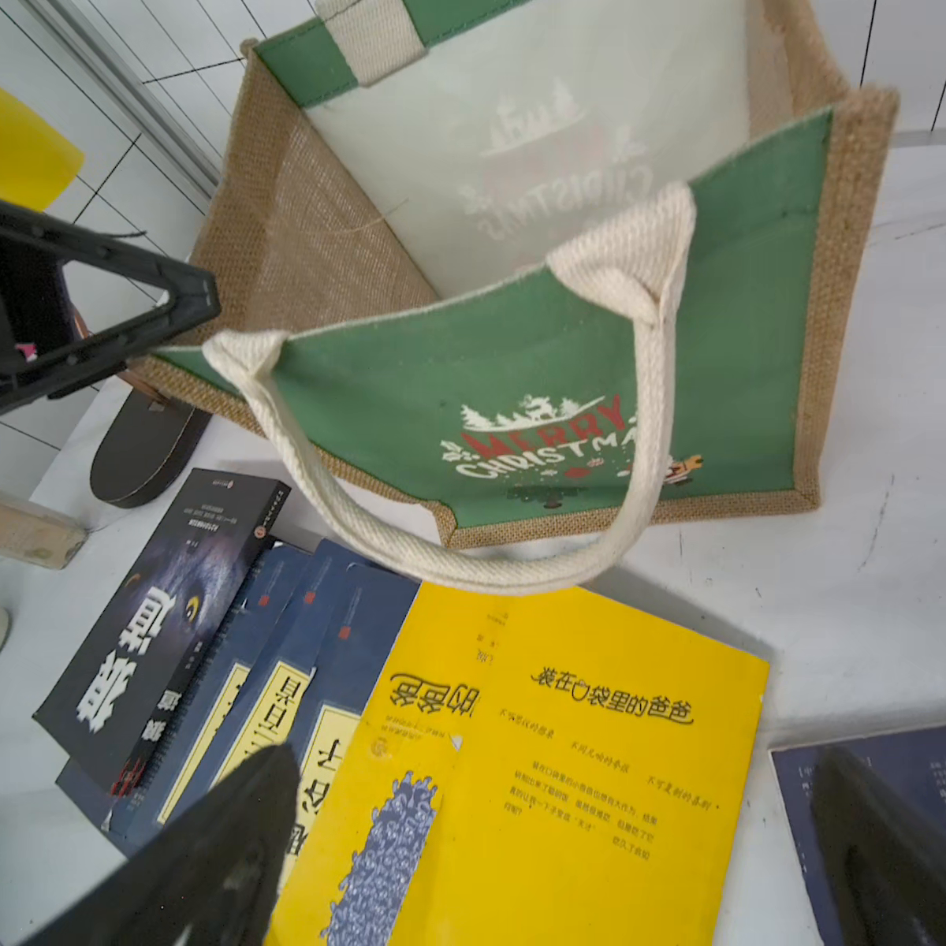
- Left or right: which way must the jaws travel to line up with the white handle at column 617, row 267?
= right
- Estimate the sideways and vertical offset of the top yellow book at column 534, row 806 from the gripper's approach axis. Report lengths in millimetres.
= 11 left / 173 down
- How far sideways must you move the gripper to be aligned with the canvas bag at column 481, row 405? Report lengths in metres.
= 0.030 left
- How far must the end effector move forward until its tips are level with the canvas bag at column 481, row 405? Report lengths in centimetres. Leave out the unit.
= 14.0
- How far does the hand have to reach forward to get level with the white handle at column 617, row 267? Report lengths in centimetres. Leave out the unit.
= 8.5
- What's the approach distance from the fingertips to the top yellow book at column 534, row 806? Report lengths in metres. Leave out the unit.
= 0.107
